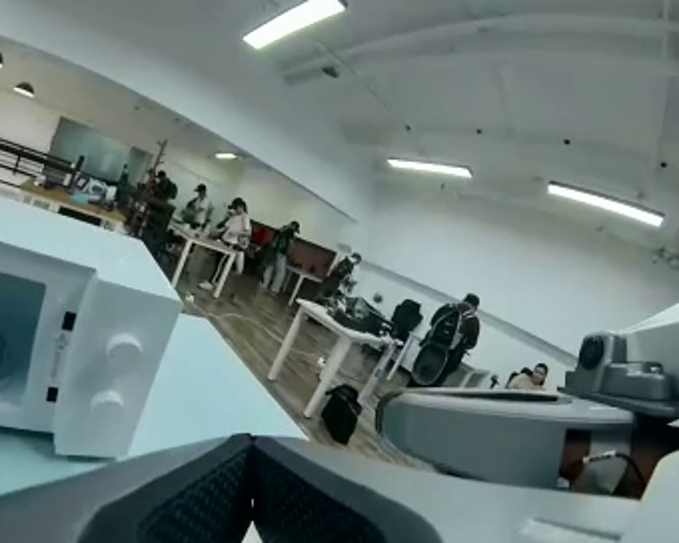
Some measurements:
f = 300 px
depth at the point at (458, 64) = 2.80 meters
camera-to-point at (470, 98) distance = 3.21 meters
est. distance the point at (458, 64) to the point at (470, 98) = 0.50 meters
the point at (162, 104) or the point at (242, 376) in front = the point at (242, 376)
